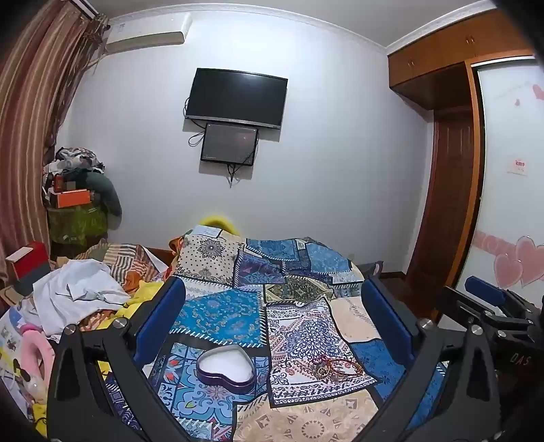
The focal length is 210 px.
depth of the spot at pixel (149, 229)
About 1.55 m.
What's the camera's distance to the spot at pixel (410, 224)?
Its depth is about 1.99 m.
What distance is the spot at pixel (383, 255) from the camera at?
Around 2.02 m.
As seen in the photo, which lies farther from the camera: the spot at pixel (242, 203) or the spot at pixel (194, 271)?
The spot at pixel (242, 203) is the more distant one.
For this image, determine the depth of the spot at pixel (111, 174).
Somewhere near 1.37 m.
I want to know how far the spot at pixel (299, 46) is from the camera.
It's about 1.37 m away.
